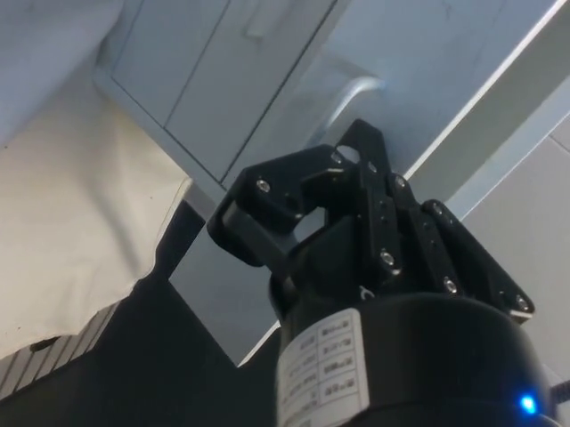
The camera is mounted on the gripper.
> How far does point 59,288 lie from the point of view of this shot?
around 80.5 cm
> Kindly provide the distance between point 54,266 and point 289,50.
around 49.8 cm
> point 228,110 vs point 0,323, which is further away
point 0,323
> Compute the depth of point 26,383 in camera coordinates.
around 100.2 cm
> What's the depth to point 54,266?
around 74.5 cm
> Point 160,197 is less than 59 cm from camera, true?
no
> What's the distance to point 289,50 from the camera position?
around 41.4 cm
